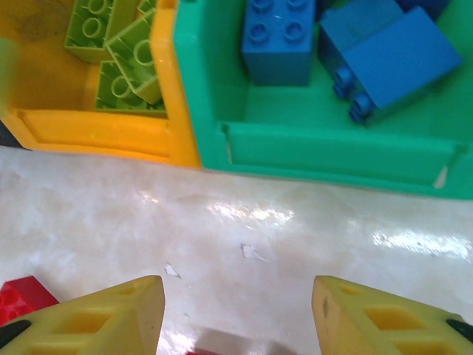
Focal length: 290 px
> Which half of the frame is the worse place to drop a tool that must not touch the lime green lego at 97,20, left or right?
left
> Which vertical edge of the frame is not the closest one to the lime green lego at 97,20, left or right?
right
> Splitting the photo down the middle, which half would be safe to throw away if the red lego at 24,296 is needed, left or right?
right
